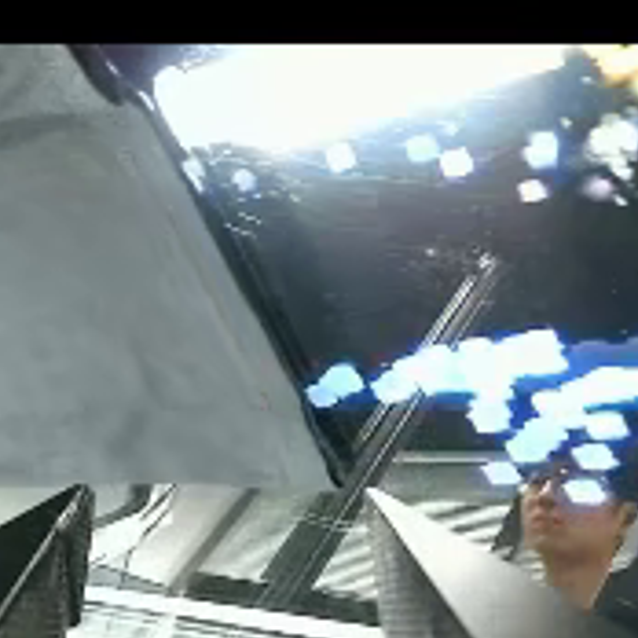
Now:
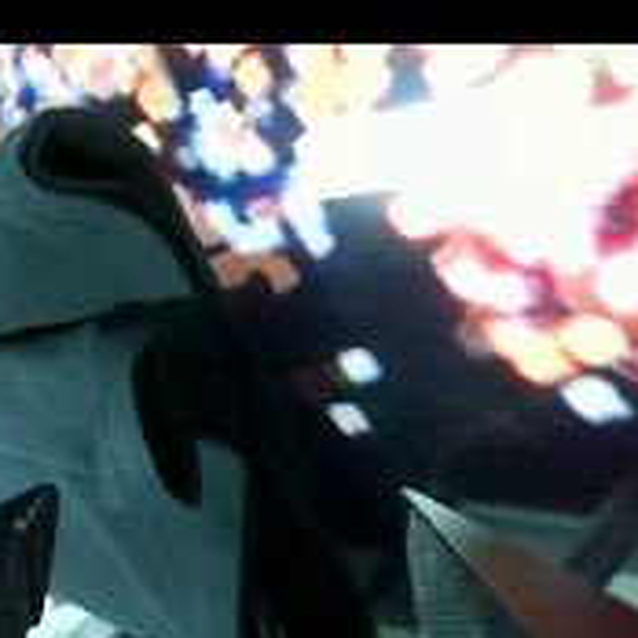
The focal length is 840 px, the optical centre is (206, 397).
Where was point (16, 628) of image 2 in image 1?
on the gripper
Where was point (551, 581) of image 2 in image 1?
on the gripper
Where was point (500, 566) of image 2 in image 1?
on the gripper
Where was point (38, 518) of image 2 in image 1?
on the gripper
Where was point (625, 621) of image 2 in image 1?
on the gripper
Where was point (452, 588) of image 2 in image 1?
on the gripper
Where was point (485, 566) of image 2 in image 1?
on the gripper
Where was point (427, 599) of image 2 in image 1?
on the gripper
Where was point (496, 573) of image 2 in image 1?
on the gripper
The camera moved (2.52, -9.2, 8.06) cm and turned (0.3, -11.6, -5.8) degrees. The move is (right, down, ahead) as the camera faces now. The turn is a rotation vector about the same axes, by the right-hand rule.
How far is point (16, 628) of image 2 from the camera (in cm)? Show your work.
Same point in image 1: it moves with the camera, so can't triangulate
Depth ≈ 14.6 cm
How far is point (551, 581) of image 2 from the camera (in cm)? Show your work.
Same point in image 1: it moves with the camera, so can't triangulate
Depth ≈ 12.1 cm
